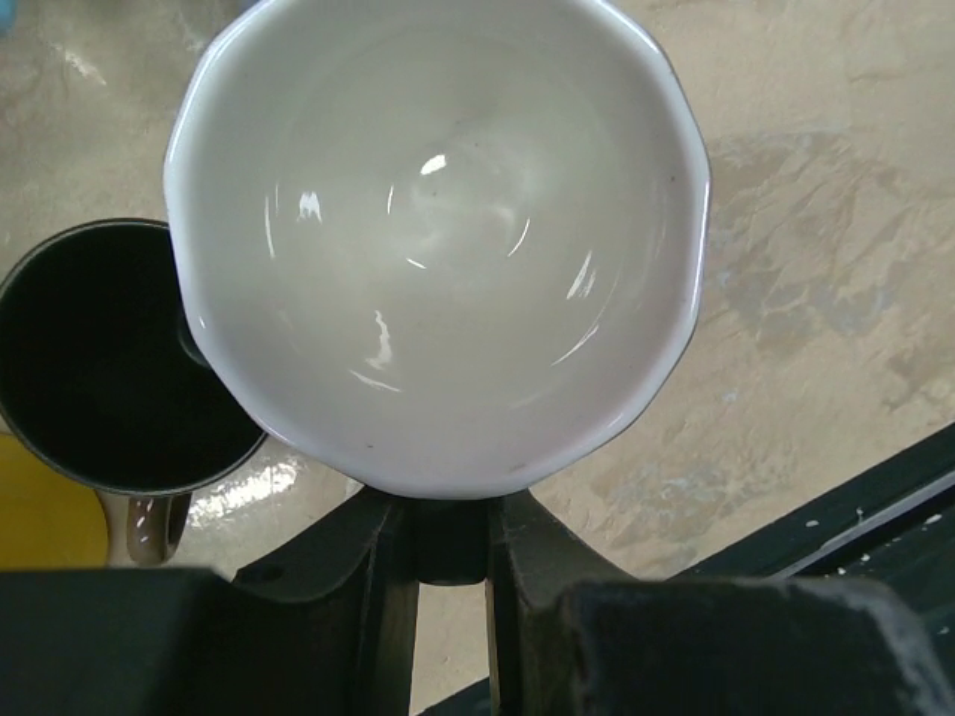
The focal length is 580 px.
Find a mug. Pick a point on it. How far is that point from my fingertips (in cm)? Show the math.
Where the fingertips would meet: pixel (454, 459), depth ≈ 14.8 cm
Mug: pixel (111, 394), depth ≈ 16.9 cm
Ahead = object depth − fingertip depth = 16.9 − 14.8 = 2.1 cm
Right of the fingertips ≈ -10.2 cm
Down from the fingertips ≈ -1.5 cm
Straight-line distance = √(ahead² + right² + down²) = √(2.1² + (-10.2)² + (-1.5)²) = 10.5 cm
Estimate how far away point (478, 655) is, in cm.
26.5
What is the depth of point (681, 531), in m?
0.273
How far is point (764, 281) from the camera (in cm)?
25.7
